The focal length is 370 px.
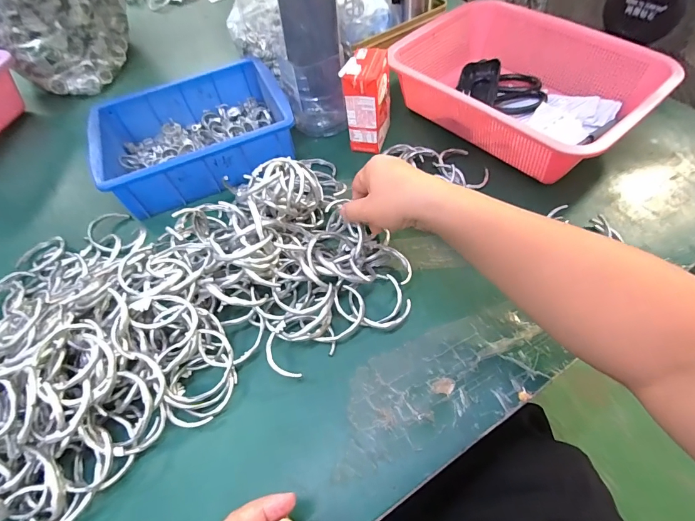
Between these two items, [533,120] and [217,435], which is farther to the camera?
[533,120]

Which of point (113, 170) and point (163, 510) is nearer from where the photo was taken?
point (163, 510)

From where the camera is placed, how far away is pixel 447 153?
0.476 meters

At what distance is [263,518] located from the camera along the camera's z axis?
244 millimetres

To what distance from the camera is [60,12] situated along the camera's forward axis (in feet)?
1.953

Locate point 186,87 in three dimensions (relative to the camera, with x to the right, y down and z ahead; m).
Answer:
(-0.230, -0.246, 0.527)

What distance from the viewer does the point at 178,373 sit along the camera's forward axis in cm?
34.6

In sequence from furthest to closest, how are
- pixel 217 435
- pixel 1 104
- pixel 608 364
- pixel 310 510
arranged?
pixel 1 104
pixel 217 435
pixel 310 510
pixel 608 364

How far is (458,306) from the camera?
0.371 metres

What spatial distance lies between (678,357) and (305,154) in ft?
1.480

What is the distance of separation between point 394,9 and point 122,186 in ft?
1.640

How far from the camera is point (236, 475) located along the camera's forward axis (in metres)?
0.309

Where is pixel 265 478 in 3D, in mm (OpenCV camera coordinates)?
(-68, 180, 305)

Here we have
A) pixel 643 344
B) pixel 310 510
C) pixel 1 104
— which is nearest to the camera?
pixel 643 344

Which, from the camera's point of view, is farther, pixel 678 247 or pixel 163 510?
pixel 678 247

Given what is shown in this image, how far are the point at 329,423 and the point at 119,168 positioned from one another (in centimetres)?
41.3

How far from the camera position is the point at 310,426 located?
0.321 m

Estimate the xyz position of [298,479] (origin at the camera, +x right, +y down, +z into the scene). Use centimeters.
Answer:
(-4.0, 17.9, 30.3)

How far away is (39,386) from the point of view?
0.923ft

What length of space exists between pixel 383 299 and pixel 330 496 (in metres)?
0.179

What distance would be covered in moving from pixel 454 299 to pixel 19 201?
576 mm

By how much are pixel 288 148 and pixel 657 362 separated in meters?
0.423

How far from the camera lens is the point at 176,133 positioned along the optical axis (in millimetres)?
539
